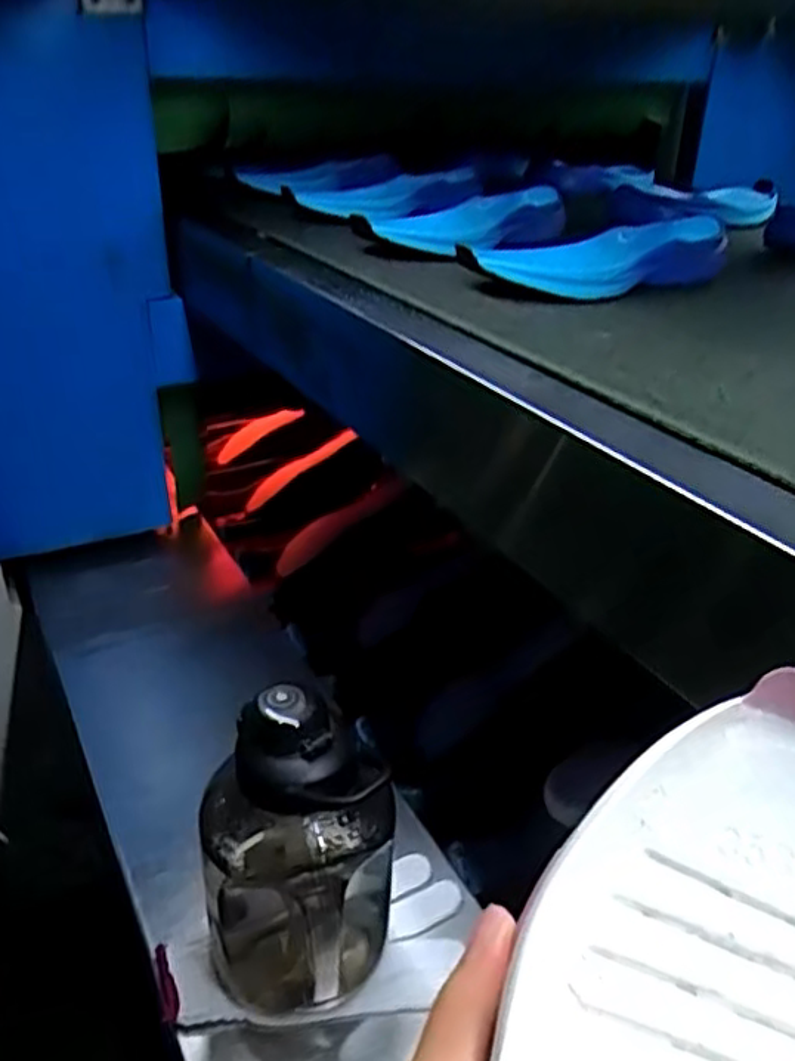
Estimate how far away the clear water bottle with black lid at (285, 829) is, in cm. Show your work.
Edges: (289, 681), (289, 1016)
Real size: about 22.0 cm
Size in pixels = 1016 - 681 = 335 px
Focal length: about 850 px
Depth = focal length * real size / size in pixels = 850 * 22.0 / 335 = 55.8 cm
